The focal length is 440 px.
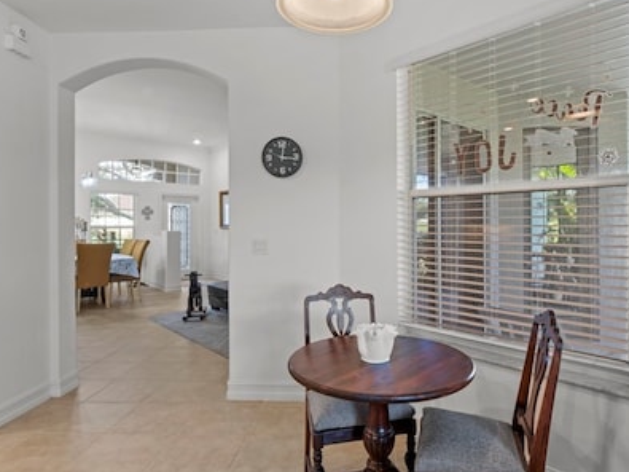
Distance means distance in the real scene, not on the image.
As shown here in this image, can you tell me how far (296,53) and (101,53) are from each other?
1.46 m

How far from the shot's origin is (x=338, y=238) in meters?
3.17

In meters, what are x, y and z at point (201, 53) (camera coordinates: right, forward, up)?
(-0.82, 3.33, 1.34)

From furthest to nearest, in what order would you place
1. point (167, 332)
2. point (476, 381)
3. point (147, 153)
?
point (147, 153) → point (167, 332) → point (476, 381)

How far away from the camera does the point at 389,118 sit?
2.81 metres

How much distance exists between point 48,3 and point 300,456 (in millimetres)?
3229

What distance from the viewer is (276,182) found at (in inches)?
127

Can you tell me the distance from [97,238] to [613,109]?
895 centimetres

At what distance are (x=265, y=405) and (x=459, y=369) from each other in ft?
6.21

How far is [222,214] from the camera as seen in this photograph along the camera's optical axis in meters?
9.88

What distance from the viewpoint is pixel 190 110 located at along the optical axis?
6.46 m

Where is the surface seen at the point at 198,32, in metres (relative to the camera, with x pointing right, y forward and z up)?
(-0.84, 3.33, 1.50)

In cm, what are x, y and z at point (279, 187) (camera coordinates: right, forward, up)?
(-24, 322, 35)

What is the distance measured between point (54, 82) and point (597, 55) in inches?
140

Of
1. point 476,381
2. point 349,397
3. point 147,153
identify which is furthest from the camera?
point 147,153

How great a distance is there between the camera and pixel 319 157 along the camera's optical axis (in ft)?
10.4

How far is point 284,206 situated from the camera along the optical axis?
10.6 feet

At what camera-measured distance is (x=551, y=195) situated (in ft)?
6.66

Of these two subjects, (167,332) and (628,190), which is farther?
(167,332)

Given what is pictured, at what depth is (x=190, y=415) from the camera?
301 centimetres

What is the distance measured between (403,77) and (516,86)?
2.60ft

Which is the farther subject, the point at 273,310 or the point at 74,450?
the point at 273,310

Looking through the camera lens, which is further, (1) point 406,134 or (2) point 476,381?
(1) point 406,134
